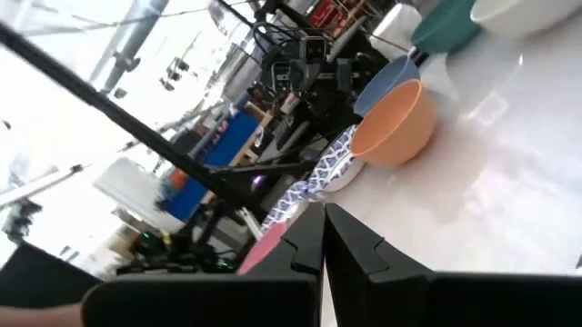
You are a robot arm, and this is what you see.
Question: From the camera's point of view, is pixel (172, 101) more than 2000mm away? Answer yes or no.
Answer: yes

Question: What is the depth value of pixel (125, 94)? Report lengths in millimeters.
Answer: 3996mm

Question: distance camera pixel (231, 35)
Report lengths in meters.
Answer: 4.10m

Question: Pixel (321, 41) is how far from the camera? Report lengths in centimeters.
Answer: 63cm

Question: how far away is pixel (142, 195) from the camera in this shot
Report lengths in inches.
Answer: 147in

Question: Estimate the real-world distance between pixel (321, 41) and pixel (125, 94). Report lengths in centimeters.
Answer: 418cm

